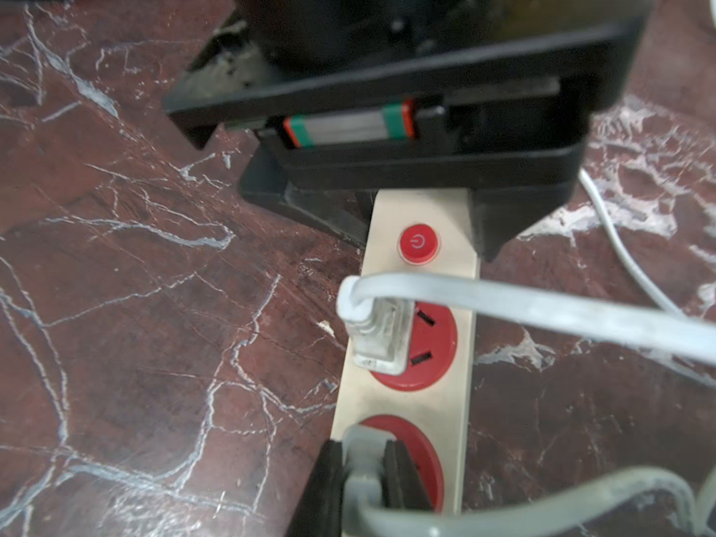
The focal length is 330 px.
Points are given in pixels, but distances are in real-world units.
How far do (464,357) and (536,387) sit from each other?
0.065 m

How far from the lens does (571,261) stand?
0.563 ft

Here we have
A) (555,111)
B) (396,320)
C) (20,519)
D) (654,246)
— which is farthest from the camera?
(654,246)

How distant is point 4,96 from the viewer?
0.611 feet

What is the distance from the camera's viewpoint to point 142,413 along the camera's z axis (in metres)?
0.141

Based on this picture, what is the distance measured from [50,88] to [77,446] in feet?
0.597

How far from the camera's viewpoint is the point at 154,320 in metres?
0.153

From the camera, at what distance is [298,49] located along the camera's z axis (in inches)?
2.51

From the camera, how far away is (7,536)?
0.415ft

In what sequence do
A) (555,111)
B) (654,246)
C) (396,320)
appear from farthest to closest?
(654,246)
(396,320)
(555,111)

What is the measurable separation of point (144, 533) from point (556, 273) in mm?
215

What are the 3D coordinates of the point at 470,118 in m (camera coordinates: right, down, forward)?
(0.023, -0.028, 0.065)

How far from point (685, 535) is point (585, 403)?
0.060 metres

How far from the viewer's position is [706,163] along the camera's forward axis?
19.5 centimetres

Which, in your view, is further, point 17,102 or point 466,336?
point 17,102

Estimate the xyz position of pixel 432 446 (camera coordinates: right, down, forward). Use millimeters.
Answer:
(25, 55, 106)

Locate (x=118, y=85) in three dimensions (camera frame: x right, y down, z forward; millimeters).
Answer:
(-138, -98, 192)

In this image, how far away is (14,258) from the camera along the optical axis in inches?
6.26

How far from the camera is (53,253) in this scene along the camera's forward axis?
0.161 metres

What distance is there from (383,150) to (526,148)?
2.8 centimetres

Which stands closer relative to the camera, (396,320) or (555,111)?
(555,111)
